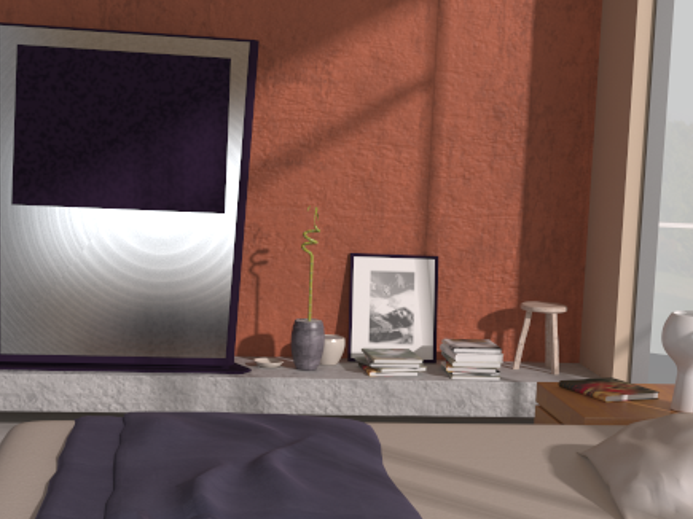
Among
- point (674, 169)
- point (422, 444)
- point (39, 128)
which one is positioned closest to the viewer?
point (422, 444)

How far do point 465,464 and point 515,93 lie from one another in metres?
3.70

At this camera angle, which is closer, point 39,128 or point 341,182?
point 39,128

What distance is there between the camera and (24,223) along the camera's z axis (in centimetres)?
664

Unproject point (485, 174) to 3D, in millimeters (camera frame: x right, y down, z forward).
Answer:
(724, -445, 7338)

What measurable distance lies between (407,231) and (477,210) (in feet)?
1.26

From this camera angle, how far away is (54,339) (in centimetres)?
668

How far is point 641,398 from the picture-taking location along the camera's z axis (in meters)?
5.01

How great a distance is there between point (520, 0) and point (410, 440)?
365 cm

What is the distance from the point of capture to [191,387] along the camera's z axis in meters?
6.68

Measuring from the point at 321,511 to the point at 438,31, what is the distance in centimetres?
431

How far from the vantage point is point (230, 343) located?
267 inches

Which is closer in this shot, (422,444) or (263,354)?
(422,444)

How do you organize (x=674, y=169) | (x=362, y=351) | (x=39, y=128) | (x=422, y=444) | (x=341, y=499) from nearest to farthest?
(x=341, y=499), (x=422, y=444), (x=39, y=128), (x=362, y=351), (x=674, y=169)

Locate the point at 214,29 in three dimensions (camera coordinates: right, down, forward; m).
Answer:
(-0.65, -1.14, 7.09)

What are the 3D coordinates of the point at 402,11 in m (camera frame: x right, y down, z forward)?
(0.29, -1.26, 7.19)

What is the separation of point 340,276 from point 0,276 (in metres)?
1.68

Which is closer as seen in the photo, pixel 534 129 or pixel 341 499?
pixel 341 499

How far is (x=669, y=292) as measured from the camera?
24.3 meters

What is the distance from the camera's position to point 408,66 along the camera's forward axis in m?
7.23

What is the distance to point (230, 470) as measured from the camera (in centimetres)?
360

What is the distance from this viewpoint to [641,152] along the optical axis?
6829 mm

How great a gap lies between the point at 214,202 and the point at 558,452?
3019 millimetres
